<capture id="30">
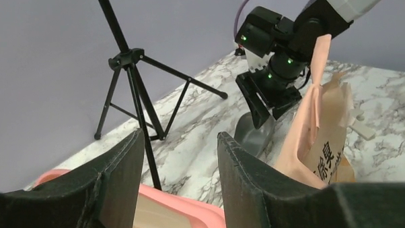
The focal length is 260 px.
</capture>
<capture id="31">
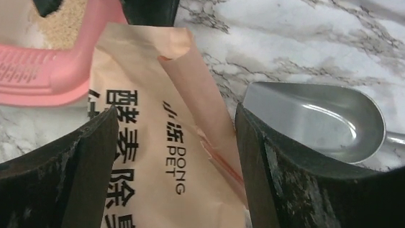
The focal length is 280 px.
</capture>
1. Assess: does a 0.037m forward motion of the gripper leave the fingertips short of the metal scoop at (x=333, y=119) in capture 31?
Yes
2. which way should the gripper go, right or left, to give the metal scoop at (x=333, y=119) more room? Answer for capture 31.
Left
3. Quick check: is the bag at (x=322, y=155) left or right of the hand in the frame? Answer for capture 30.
Right
